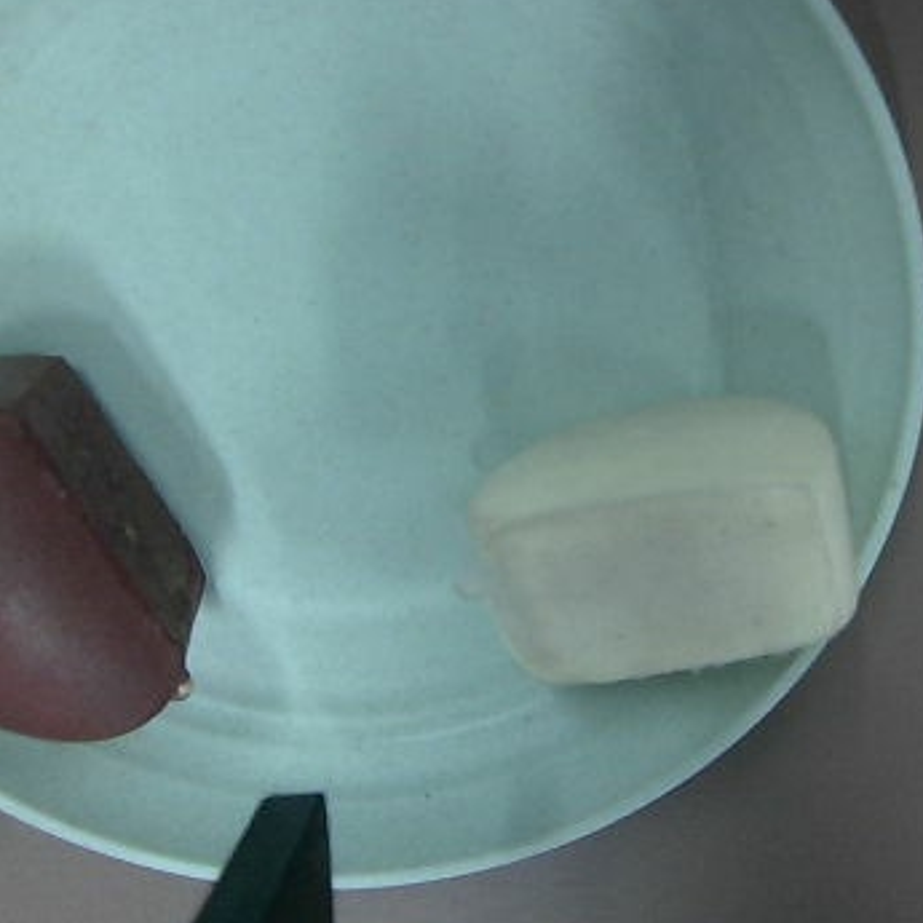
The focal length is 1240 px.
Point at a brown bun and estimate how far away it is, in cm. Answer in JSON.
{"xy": [22, 581], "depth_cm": 19.2}
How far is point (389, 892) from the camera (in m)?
0.267
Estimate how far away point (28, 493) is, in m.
0.190
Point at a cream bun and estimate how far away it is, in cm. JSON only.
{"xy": [675, 536], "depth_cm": 19.8}
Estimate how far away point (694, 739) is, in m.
0.235
